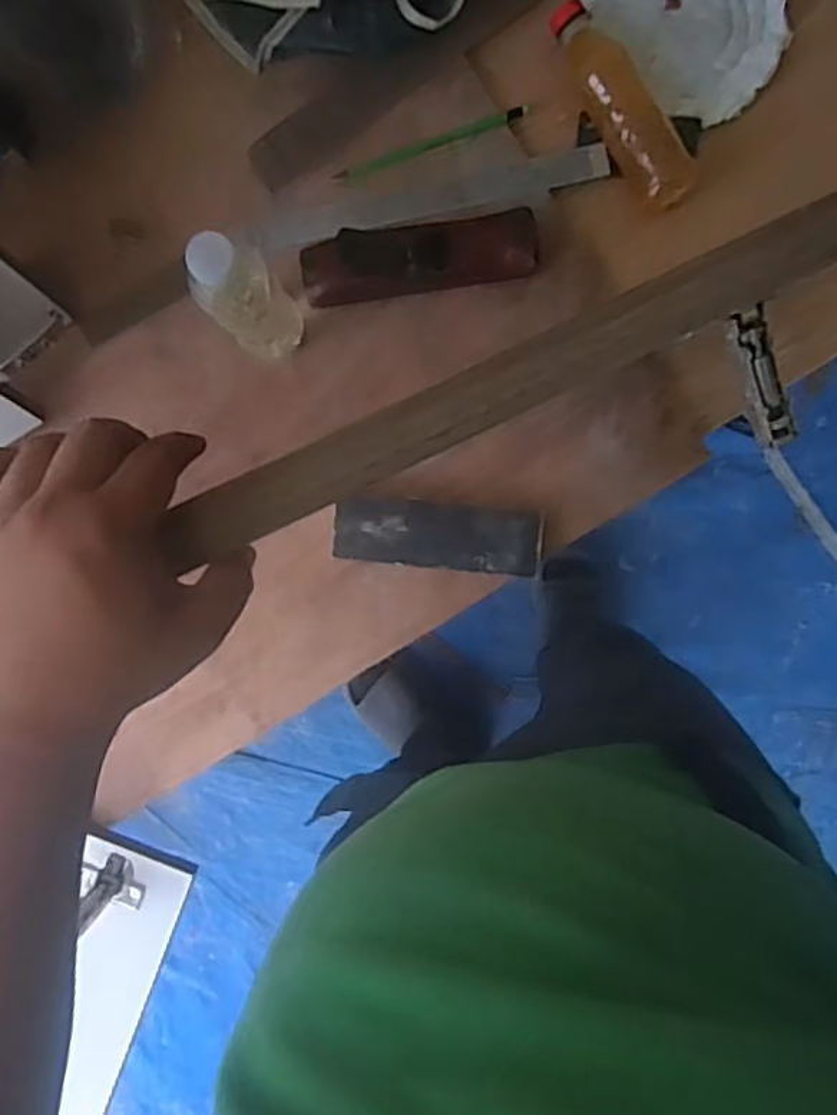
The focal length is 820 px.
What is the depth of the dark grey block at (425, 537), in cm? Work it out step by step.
Opposite edges: (334, 525), (542, 545)
Physical size across the view ≈ 17.5 cm
Size in pixels = √((542 − 334)² + (545 − 525)²) = 209 px
Depth = focal length × physical size ÷ size in pixels = 820 × 17.5 ÷ 209 = 68.7 cm
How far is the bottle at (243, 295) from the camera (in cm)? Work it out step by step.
Opposite edges: (198, 233), (283, 358)
Physical size across the view ≈ 11.4 cm
Size in pixels = √((283 − 198)² + (358 − 233)²) = 151 px
Depth = focal length × physical size ÷ size in pixels = 820 × 11.4 ÷ 151 = 61.9 cm
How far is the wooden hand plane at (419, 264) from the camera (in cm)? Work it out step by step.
Opposite edges: (301, 275), (538, 239)
Physical size across the view ≈ 19.9 cm
Size in pixels = √((538 − 301)² + (275 − 239)²) = 240 px
Depth = focal length × physical size ÷ size in pixels = 820 × 19.9 ÷ 240 = 68.0 cm
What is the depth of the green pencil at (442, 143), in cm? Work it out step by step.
Opposite edges: (334, 179), (530, 110)
Physical size across the view ≈ 17.6 cm
Size in pixels = √((530 − 334)² + (179 − 110)²) = 208 px
Depth = focal length × physical size ÷ size in pixels = 820 × 17.6 ÷ 208 = 69.4 cm
